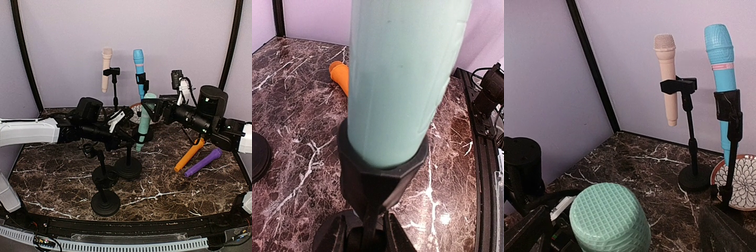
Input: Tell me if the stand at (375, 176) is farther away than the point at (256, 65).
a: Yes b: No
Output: b
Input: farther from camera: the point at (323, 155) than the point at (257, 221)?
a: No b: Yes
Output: b
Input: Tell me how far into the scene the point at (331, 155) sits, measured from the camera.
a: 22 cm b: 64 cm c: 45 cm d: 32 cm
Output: d
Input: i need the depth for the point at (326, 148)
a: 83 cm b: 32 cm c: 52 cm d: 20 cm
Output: b
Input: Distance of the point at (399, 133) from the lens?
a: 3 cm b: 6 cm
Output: b
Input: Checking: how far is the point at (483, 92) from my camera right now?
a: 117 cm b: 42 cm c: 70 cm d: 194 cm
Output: b
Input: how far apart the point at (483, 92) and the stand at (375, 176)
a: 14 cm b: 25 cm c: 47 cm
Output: c
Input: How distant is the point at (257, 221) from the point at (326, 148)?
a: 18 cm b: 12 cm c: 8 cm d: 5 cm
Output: a
